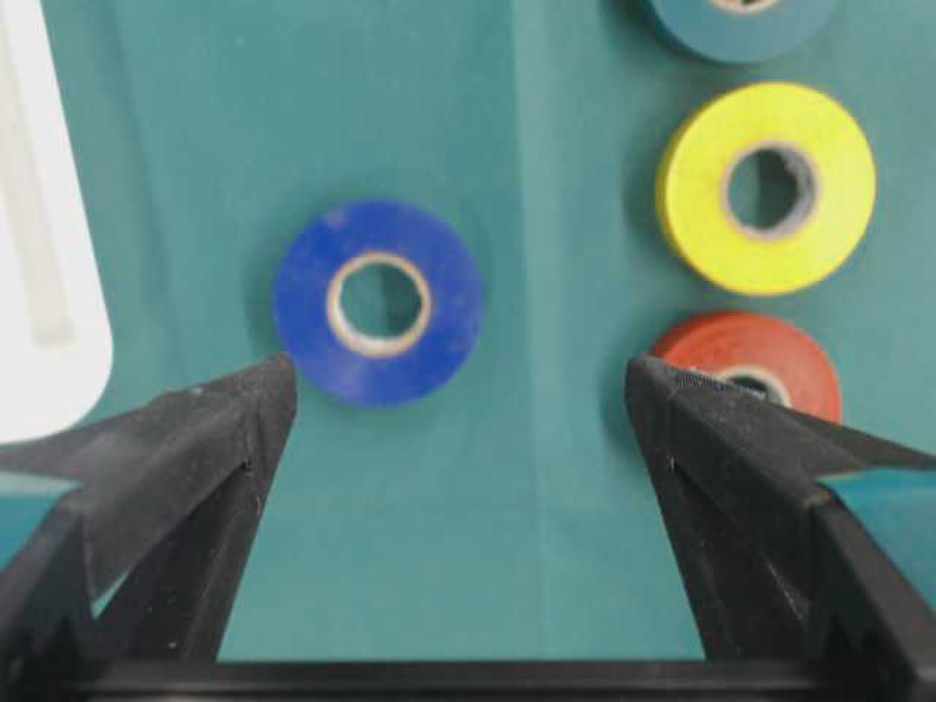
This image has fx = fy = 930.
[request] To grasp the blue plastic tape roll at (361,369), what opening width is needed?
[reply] 7.4 centimetres.
